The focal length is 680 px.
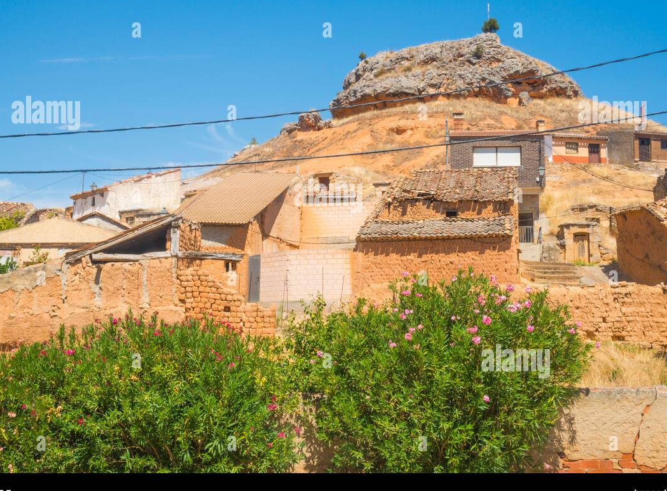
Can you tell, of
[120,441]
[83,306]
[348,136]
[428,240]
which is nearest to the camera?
[120,441]

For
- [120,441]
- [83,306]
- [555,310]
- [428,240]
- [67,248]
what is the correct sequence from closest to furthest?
[120,441], [555,310], [83,306], [428,240], [67,248]

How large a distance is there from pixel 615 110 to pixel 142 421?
2771 inches

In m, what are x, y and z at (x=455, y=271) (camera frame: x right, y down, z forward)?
(2.93, 0.63, 16.32)

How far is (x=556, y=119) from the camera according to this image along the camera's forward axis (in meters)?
60.9

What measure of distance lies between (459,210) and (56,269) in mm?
11828

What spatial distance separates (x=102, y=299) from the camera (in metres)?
12.2

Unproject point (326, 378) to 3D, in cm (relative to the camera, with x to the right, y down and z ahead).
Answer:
(-9, 164, 844)

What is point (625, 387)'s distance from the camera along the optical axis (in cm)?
1010

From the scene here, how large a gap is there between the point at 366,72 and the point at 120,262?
64.0m

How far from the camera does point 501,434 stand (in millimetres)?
7888

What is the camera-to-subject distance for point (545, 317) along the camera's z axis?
879 cm

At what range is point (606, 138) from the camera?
154 ft

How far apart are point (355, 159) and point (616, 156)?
19.0m

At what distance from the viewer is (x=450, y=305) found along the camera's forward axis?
29.2 ft

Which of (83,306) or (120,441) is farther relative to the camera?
(83,306)

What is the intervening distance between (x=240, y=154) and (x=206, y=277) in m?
61.0

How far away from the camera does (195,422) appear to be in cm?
755

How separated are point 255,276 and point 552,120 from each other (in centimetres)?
4828

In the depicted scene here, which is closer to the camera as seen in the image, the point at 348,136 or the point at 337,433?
the point at 337,433

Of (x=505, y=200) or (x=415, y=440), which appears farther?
(x=505, y=200)

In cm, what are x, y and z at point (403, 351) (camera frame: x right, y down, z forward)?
(84, 127, 819)

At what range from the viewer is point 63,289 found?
12.2m
